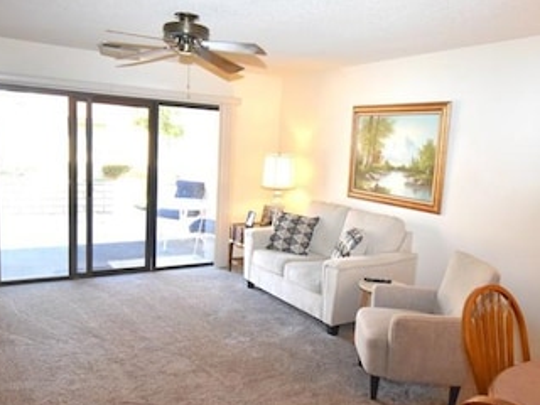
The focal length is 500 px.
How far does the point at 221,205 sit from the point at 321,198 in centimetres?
120

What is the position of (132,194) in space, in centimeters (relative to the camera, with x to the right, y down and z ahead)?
(-151, -8, 542)

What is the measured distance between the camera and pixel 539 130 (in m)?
3.57

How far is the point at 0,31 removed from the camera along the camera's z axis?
13.8 feet

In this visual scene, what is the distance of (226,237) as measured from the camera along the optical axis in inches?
237

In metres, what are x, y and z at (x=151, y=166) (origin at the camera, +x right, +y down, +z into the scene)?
(-1.31, -0.39, 5.44)

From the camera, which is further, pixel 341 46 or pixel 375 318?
pixel 341 46

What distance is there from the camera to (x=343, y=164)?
534cm

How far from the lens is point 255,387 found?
10.1 feet

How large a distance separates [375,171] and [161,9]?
2610 mm

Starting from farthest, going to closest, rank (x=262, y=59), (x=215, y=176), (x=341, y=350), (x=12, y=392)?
1. (x=215, y=176)
2. (x=262, y=59)
3. (x=341, y=350)
4. (x=12, y=392)

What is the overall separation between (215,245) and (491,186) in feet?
10.6

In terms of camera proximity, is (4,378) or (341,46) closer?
(4,378)

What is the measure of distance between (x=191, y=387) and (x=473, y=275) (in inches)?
74.7

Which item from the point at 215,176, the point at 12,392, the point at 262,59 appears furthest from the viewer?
the point at 215,176

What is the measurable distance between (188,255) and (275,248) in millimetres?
1438

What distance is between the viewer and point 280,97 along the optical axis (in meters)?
6.24

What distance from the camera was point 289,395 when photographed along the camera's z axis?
301 centimetres

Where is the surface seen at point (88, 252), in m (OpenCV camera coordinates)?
(-1.92, 0.53, 5.18)

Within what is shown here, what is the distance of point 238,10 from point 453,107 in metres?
2.03

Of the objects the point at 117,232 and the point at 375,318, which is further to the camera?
the point at 117,232

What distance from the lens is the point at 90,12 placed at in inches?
134

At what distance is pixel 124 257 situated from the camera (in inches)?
220
